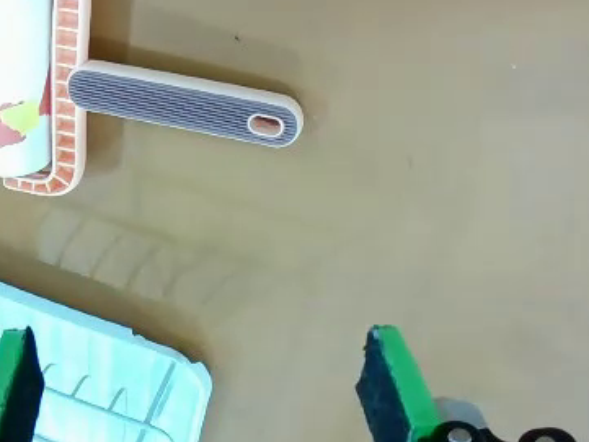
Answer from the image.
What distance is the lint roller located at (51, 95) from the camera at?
265mm
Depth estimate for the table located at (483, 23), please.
241mm
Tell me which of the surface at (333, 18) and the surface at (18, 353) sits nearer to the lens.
the surface at (18, 353)
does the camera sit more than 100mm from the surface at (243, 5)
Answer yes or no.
yes
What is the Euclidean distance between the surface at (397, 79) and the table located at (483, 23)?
47mm
